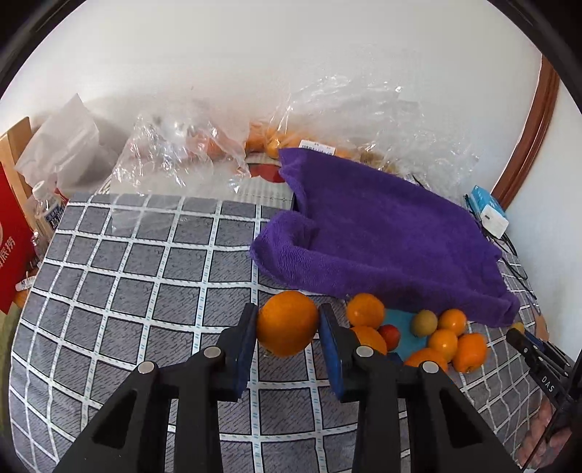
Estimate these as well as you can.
Q: Between the surface at (293, 296) and the surface at (431, 140), what's closest to the camera?
[a] the surface at (293, 296) [b] the surface at (431, 140)
A: a
Q: How far off is the surface at (390, 125) from the surface at (431, 140)?
[a] 90 mm [b] 60 mm
A: a
Q: the surface at (221, 207) vs the surface at (390, 125), which is further away
[a] the surface at (221, 207) [b] the surface at (390, 125)
A: b
Q: Which object has the greater depth, the surface at (421, 247) or the surface at (347, 113)?
[a] the surface at (421, 247) [b] the surface at (347, 113)
A: b
Q: Tell me the distance between the camera and the surface at (178, 330).
[a] 147 mm [b] 72 mm
A: a
